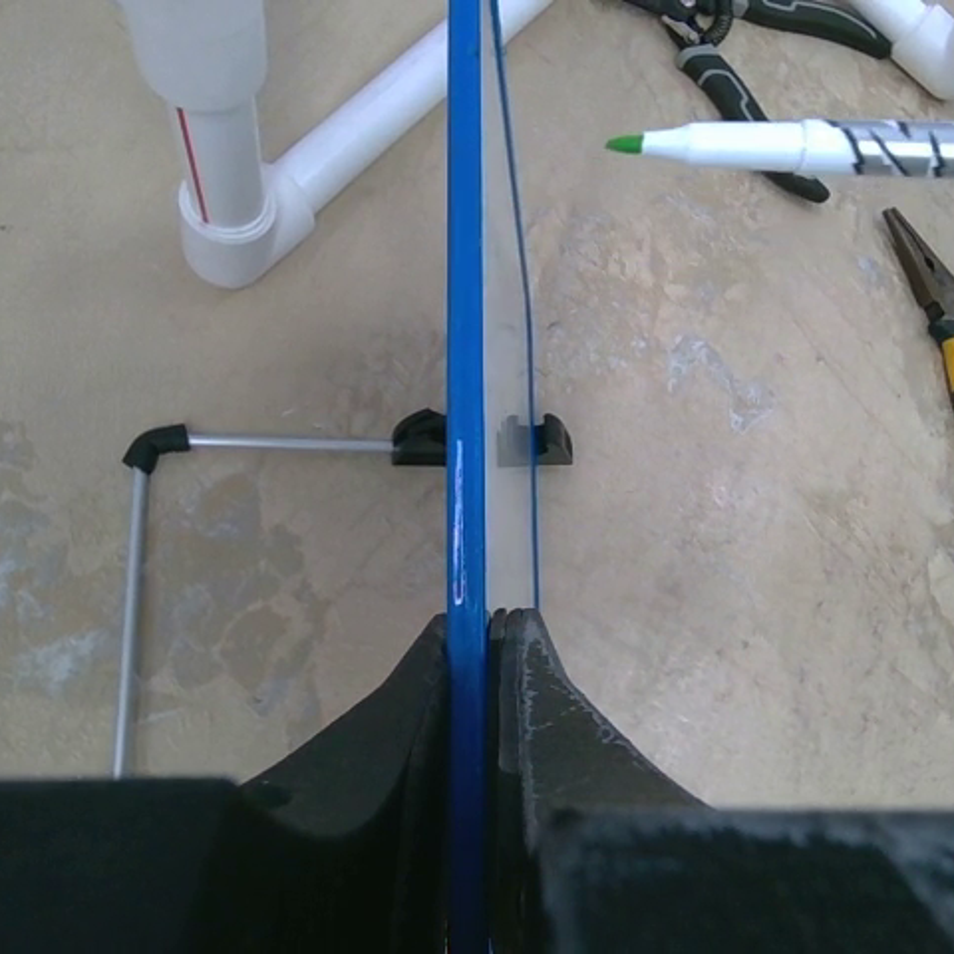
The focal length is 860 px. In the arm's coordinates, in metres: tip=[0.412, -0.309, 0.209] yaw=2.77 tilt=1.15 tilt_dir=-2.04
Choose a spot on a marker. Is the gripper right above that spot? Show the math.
Marker: pixel (811, 148)
Spot straight below the gripper: (397, 692)
Offset right in the picture ≈ 0.052 m
Offset up in the picture ≈ 0.085 m
Picture right, in the arm's axes = (cos(yaw), sin(yaw)) = (cos(2.77), sin(2.77)) = (-0.932, 0.363)
Picture up, in the arm's axes = (-sin(yaw), cos(yaw)) = (-0.363, -0.932)
Move = offset right × picture right + offset up × picture up = 0.052 × (-0.932, 0.363) + 0.085 × (-0.363, -0.932) = (-0.079, -0.060) m
Goal = tip + move = (0.412, -0.309) + (-0.079, -0.060) = (0.333, -0.369) m
Distance to move = √((-0.079)² + (-0.060)²) = 0.099 m
Lined up (within 0.02 m)? 0.099 ≥ 0.02, so no
